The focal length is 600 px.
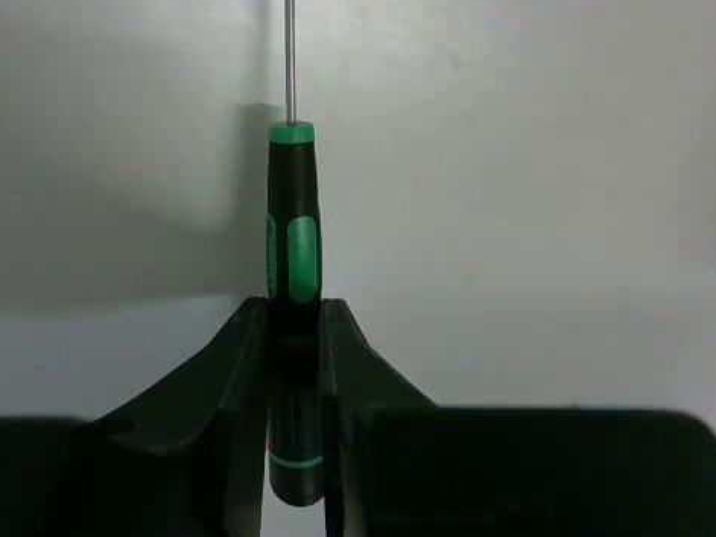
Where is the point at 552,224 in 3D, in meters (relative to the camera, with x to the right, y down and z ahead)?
(0.059, -0.013, 0.184)

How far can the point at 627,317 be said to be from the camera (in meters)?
0.219

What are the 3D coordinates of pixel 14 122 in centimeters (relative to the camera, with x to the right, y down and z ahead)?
(-6.9, -2.9, 11.3)

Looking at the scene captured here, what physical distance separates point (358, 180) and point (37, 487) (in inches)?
4.86

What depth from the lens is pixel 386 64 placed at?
0.455ft

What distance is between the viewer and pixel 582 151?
0.175 metres

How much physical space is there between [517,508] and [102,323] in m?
0.129

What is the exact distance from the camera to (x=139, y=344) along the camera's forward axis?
0.482 feet

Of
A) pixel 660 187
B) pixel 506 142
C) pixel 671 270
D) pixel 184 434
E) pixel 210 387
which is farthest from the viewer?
pixel 671 270

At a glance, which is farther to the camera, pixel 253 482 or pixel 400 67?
pixel 400 67

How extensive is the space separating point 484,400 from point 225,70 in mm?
142

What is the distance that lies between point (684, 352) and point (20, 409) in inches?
9.29

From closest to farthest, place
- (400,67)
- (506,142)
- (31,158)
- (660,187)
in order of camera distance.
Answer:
(31,158) < (400,67) < (506,142) < (660,187)

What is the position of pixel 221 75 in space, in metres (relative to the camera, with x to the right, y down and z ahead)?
(-0.029, -0.042, 0.125)

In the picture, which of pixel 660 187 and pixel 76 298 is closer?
pixel 76 298

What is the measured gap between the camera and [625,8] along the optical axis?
158 mm

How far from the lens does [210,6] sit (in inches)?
4.62

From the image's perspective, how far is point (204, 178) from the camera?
13.4 cm

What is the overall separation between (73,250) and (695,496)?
128 millimetres

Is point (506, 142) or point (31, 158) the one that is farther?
point (506, 142)

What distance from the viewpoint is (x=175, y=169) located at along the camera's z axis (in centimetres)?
13.0

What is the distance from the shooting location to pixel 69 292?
0.133 m
